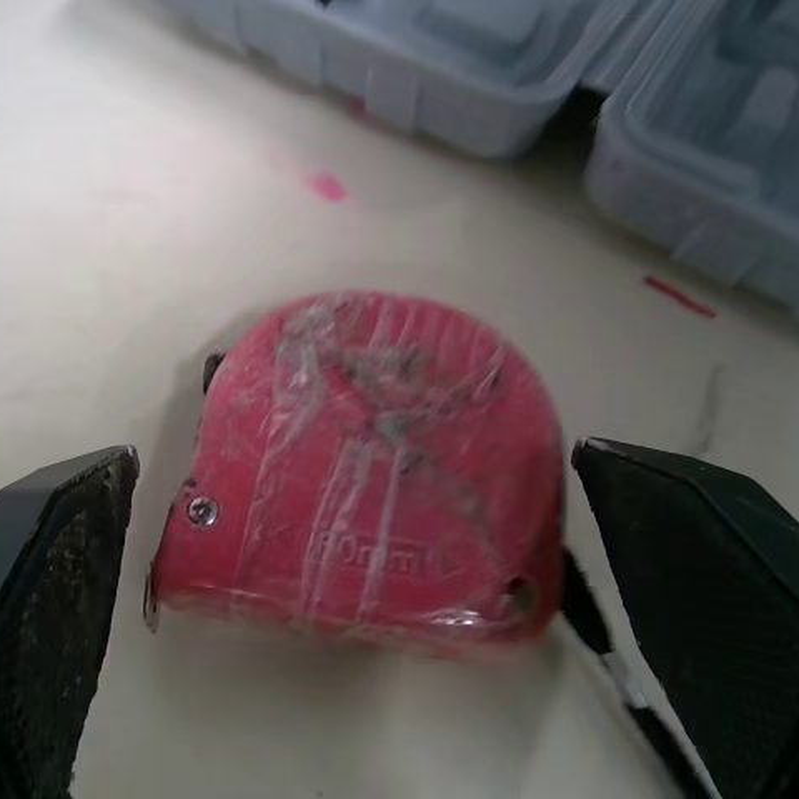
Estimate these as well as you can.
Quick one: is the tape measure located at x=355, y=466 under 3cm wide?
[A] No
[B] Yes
[A]
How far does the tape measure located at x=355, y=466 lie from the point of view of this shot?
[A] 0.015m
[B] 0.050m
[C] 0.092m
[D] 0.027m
[C]
